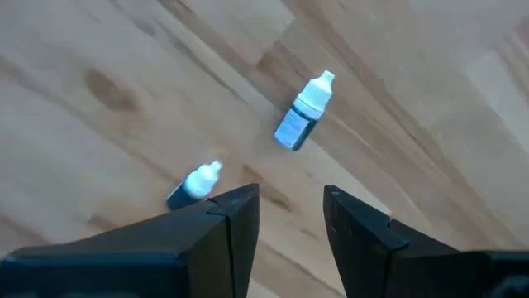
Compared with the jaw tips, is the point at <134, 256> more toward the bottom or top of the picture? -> The point at <134, 256> is closer to the bottom edge than the jaw tips.
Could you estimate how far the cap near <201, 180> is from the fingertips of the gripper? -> The fingertips are 3.3 in from the cap near <201, 180>.
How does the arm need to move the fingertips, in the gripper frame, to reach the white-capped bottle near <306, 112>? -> Roughly 0.4 in right, 0.9 in up and 2.0 in forward.
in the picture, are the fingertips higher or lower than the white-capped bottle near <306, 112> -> The fingertips are lower in the picture.
